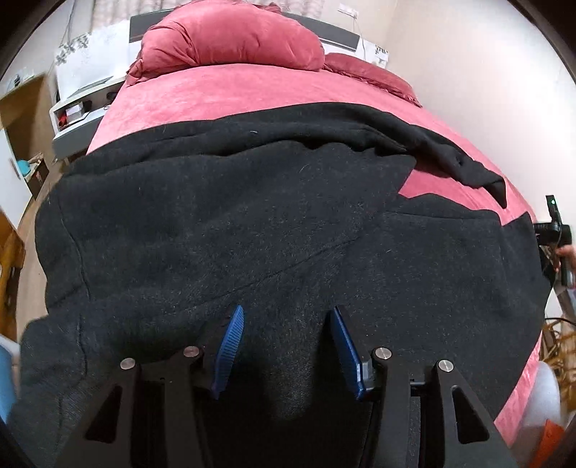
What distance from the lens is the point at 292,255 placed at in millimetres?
135

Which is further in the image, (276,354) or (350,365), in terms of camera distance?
(276,354)

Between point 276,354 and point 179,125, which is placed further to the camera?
point 179,125

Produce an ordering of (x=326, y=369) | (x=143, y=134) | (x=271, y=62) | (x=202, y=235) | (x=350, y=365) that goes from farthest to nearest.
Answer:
(x=271, y=62) > (x=143, y=134) > (x=202, y=235) > (x=326, y=369) > (x=350, y=365)

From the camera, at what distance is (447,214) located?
20.2 cm

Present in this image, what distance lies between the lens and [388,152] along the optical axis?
0.25 metres

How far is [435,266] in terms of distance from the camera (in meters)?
0.16

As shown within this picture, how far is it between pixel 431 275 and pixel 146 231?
21.6 centimetres

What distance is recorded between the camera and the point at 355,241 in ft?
0.51

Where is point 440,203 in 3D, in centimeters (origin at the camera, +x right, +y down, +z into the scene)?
(17.8, -5.5, 20.6)

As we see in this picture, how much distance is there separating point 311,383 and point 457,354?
0.395 ft

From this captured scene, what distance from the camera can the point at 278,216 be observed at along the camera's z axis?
145 mm

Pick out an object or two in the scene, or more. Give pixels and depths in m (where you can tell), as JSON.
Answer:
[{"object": "pink bed", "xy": [234, 94], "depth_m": 0.353}, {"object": "rolled pink duvet", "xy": [234, 40]}, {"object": "white nightstand", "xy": [83, 108]}, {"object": "pink pillow", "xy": [371, 72], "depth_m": 0.953}, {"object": "white wall", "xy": [486, 72]}, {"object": "large black fleece garment", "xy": [223, 223], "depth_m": 0.136}]

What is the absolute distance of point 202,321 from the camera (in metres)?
0.11

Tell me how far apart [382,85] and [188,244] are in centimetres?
144.3

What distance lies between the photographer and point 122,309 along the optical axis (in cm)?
9.5

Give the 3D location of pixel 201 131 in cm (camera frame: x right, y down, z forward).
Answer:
(-8.3, -11.6, 18.1)

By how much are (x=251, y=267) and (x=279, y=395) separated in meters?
0.07
